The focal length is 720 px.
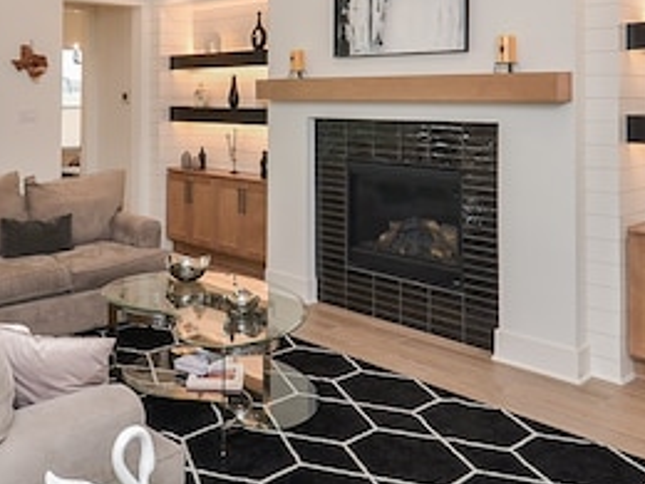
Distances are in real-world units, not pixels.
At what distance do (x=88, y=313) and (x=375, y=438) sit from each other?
2.02 meters

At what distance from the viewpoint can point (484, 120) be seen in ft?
14.6

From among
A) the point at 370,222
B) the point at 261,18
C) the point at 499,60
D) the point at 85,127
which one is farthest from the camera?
the point at 85,127

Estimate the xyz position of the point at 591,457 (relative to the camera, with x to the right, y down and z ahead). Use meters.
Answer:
(1.10, 0.88, 3.37)

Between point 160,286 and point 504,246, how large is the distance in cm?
204

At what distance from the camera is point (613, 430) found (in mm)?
3666

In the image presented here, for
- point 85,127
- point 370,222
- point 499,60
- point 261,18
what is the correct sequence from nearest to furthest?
point 499,60 → point 370,222 → point 261,18 → point 85,127

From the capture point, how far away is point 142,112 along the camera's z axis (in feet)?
23.4

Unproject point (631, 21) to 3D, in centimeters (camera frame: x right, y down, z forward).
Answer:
(168, -123, 406)

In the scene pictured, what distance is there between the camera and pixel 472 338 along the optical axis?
4.68 meters

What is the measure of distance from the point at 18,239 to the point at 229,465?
2331 mm

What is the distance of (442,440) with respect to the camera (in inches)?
135

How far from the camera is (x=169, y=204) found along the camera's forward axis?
7000mm

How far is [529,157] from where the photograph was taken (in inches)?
169

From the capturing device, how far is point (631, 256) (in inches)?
164

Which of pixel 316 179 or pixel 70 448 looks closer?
pixel 70 448

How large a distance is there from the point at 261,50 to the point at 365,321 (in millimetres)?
2495

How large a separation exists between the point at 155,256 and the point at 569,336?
8.27ft

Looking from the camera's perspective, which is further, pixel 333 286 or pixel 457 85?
pixel 333 286

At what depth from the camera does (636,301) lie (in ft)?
13.6

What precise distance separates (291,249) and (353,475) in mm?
2724

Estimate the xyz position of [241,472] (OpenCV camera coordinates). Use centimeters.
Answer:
(-34, 90, 302)
